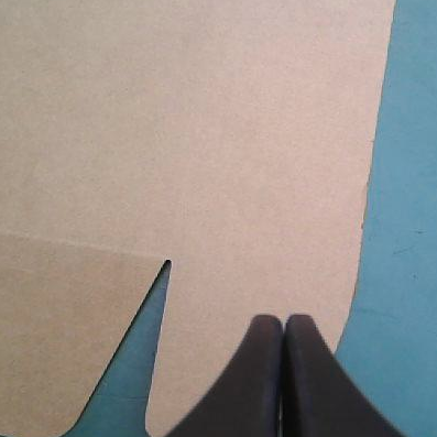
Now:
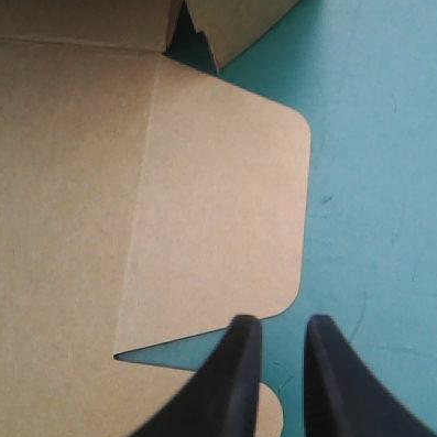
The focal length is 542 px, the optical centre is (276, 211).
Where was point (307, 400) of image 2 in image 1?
on the gripper
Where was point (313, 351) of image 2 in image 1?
on the gripper
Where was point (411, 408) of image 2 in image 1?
[368, 373]
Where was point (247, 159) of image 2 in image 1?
[189, 121]
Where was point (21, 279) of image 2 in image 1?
out of view
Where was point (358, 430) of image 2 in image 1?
on the gripper
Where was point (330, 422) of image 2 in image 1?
on the gripper
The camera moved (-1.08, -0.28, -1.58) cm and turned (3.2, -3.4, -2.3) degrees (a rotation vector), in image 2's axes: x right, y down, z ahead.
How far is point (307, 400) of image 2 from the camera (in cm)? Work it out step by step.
Same point in image 1: it moves with the camera, so can't triangulate
Depth: about 11.0 cm
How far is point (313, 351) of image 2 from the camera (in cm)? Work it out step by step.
Same point in image 1: it moves with the camera, so can't triangulate
Depth: about 10.2 cm
